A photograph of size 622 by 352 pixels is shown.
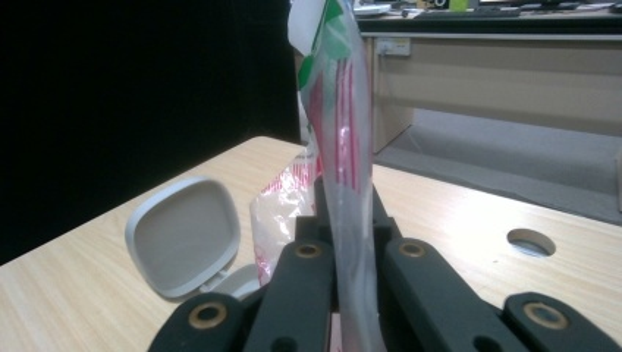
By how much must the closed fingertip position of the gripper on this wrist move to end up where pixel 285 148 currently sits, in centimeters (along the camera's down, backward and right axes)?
(-6.1, -53.9, -6.0)

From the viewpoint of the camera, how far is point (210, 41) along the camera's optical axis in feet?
3.410

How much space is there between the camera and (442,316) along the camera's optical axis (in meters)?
0.053

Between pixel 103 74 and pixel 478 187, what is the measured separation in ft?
5.283

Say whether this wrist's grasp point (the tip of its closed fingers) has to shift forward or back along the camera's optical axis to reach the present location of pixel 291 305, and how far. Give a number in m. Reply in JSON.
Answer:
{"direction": "back", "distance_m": 0.055}

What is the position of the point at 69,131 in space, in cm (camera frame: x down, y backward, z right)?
(-10.4, -74.1, -56.3)

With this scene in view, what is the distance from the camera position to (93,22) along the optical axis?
735 mm

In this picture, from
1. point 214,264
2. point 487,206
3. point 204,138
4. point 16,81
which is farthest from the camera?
point 204,138

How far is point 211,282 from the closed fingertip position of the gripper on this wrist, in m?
0.162

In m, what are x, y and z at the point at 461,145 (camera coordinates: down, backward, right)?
(-0.185, -1.969, 0.933)

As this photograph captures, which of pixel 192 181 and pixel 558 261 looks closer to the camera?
pixel 192 181

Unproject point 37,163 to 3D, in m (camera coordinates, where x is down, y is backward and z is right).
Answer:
(-0.027, -0.704, -0.607)

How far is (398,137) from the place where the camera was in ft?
6.957

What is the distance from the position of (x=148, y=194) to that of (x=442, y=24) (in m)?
1.195

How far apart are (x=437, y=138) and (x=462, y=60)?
70.4 cm

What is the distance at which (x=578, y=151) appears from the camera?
1.815 metres

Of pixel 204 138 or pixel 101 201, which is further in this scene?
pixel 204 138

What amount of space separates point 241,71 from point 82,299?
38.16 inches

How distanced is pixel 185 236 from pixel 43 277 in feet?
1.039

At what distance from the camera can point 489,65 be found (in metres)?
1.408

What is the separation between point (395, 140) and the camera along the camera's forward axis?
6.856 feet

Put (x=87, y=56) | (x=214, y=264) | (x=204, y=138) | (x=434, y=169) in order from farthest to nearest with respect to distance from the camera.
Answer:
(x=434, y=169)
(x=204, y=138)
(x=87, y=56)
(x=214, y=264)

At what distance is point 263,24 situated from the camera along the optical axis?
3.946 ft

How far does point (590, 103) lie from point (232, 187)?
4.977 feet

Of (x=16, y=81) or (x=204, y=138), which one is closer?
(x=16, y=81)

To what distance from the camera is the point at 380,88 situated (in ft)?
5.650

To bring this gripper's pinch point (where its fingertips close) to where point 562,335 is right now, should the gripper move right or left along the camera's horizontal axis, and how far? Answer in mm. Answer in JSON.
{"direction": "right", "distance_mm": 32}
